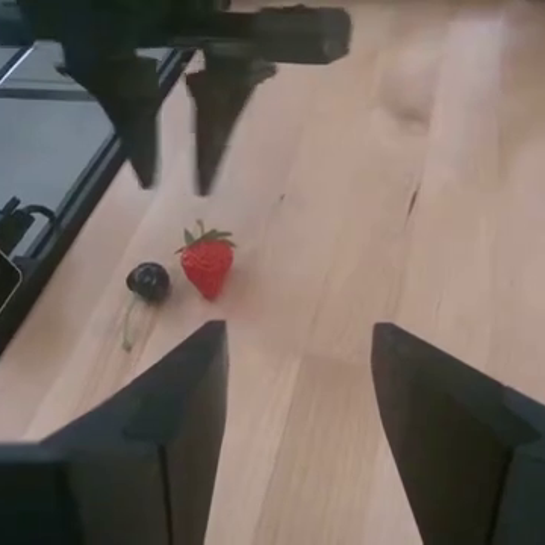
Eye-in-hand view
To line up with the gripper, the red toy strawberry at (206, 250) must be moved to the right in this image.
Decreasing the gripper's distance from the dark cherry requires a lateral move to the left.
